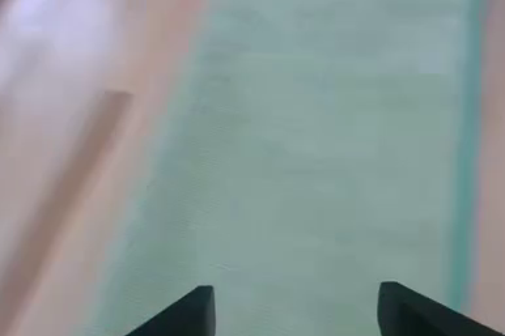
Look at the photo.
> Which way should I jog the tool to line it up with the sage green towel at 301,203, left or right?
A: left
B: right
B
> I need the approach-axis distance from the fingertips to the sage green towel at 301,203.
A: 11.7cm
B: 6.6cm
A
